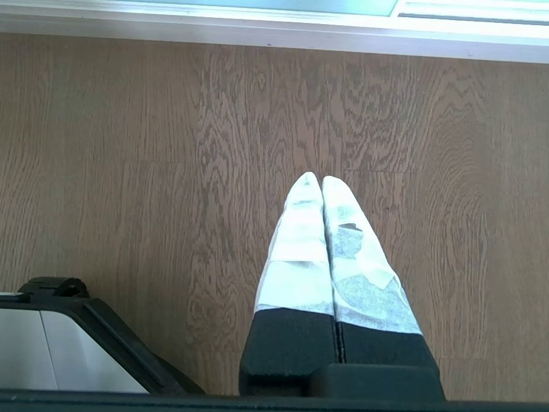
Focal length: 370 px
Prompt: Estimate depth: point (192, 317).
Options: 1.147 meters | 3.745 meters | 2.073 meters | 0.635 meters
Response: 0.635 meters

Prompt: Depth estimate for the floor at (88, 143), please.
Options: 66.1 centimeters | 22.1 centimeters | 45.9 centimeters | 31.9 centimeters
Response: 66.1 centimeters

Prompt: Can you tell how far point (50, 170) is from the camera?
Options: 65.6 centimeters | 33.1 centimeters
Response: 65.6 centimeters

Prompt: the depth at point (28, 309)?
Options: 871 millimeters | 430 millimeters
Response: 430 millimeters

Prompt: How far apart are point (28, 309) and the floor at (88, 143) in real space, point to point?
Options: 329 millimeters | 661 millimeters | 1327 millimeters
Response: 329 millimeters

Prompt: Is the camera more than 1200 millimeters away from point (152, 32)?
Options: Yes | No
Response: No

